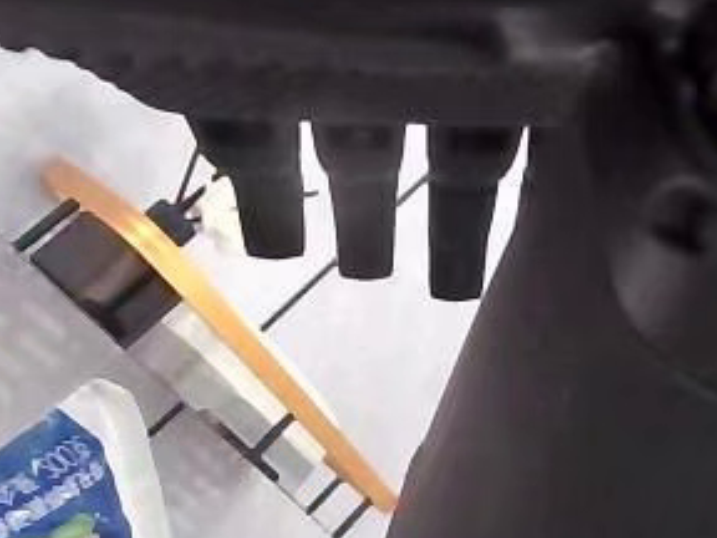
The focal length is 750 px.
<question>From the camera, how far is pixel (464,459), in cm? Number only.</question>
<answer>8.2</answer>
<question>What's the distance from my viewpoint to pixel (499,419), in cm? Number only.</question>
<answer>7.6</answer>
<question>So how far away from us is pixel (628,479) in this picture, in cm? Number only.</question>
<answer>6.6</answer>
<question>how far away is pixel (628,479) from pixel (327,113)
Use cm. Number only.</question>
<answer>4.4</answer>
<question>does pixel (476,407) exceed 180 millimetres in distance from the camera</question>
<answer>No.</answer>
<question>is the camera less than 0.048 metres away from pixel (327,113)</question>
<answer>No.</answer>
